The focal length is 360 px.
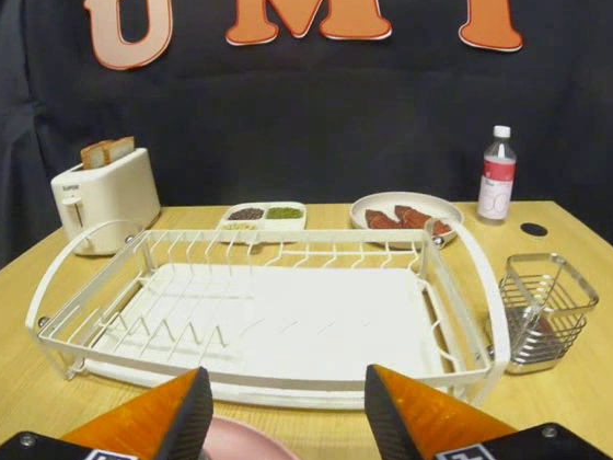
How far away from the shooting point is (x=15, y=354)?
0.996ft

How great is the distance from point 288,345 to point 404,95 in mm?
605

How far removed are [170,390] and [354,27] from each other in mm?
755

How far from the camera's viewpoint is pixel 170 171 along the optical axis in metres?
0.837

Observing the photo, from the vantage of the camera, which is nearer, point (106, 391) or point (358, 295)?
point (106, 391)

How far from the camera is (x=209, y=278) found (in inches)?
18.25

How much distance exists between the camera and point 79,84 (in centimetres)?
73.0

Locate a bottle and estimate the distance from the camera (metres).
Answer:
(497,176), 0.557 metres

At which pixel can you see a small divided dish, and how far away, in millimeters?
[263,218], 657 millimeters

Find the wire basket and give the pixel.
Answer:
(545, 311)

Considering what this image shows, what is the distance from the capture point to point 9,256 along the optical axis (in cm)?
71.5

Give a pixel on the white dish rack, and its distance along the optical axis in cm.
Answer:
(274, 311), 40.0 cm

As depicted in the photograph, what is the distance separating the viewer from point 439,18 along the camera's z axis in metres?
0.581

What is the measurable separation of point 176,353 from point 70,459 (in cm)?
30.1

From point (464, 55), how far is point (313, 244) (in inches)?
21.79

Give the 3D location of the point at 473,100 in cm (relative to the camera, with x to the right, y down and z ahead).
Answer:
(36.1, -31.5, 66.2)

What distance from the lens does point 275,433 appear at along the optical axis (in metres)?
0.242

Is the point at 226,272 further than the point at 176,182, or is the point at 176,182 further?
the point at 176,182

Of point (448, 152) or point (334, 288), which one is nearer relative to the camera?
point (334, 288)

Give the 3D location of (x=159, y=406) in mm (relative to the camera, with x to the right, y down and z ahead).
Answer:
(-51, 73, 106)

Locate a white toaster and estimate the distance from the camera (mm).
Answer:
(107, 196), 507 mm

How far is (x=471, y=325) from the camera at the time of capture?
0.261m
